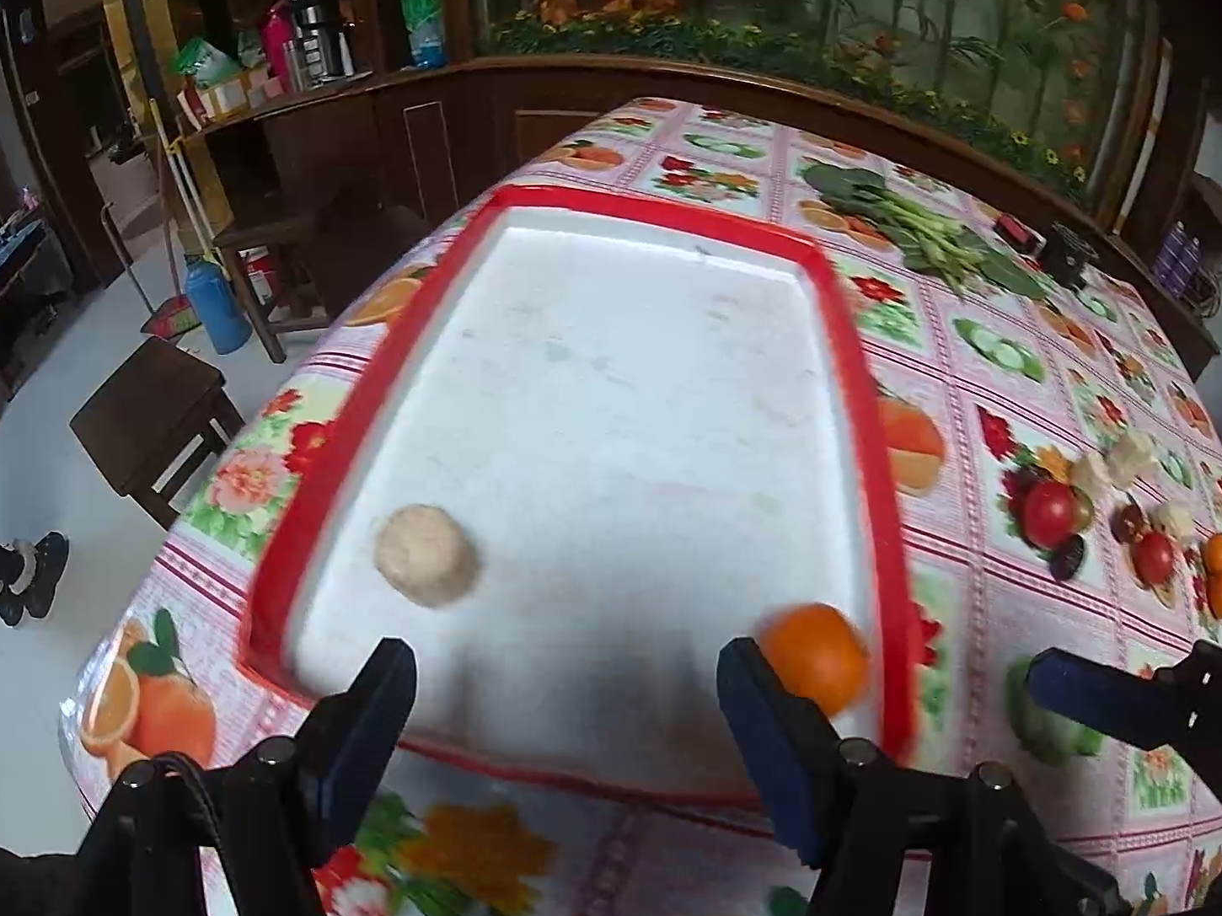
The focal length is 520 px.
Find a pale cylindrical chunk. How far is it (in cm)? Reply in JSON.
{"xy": [424, 550], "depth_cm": 15.1}
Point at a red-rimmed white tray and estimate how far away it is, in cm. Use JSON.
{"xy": [635, 393], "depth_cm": 21.6}
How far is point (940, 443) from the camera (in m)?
0.207
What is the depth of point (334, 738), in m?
0.077
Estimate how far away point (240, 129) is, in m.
1.147
